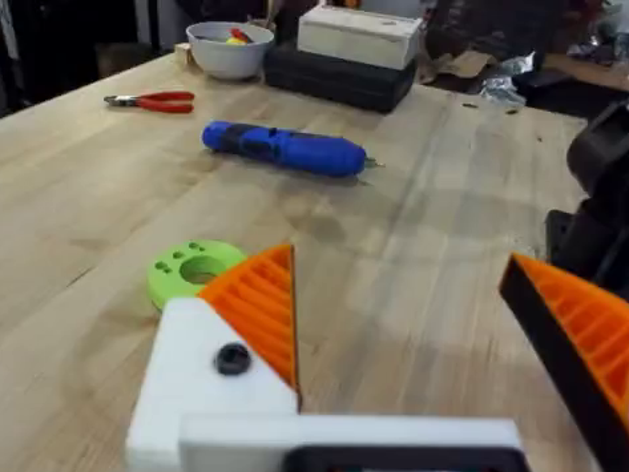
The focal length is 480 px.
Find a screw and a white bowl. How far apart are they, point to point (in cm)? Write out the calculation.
Screw: pixel (232, 360), depth ≈ 13.1 cm
White bowl: pixel (229, 61), depth ≈ 79.5 cm
Offset in the image plane ≈ 34.0 cm
Depth offset = 79.5 − 13.1 = 66.4 cm
Distance = √(offset in the image plane² + depth offset²) = √(34.0² + 66.4²) = 74.6 cm
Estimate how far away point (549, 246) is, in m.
0.494
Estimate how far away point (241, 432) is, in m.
0.100
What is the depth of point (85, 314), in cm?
37.7
